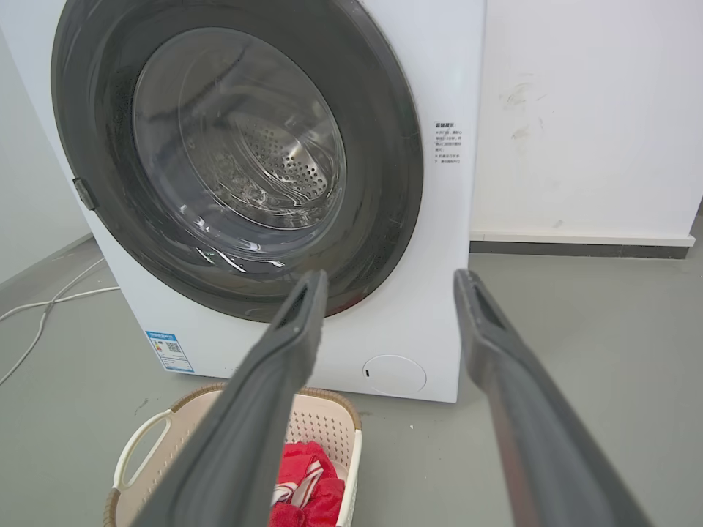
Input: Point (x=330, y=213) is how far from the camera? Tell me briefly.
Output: Around 52cm.
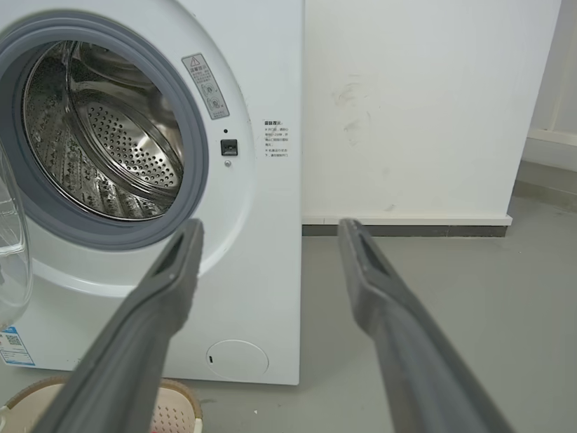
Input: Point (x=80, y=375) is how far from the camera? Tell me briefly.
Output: Around 6cm.
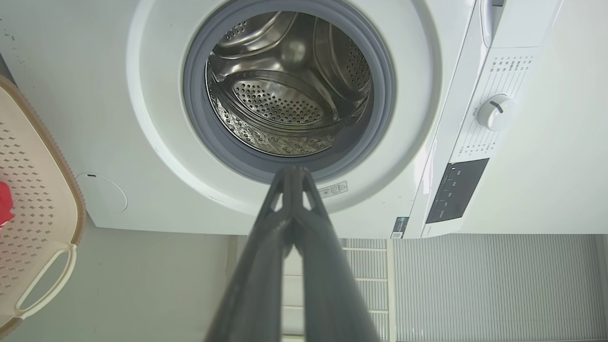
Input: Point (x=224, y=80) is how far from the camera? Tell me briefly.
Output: Around 48cm.
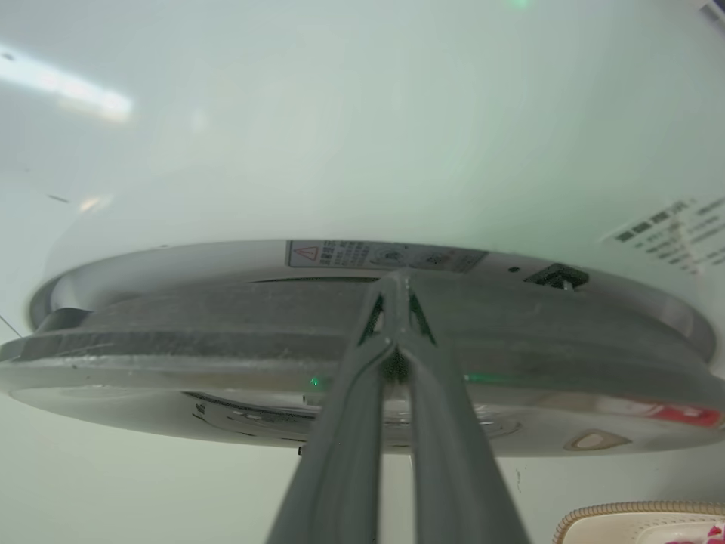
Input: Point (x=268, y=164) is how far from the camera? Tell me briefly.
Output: Around 10cm.
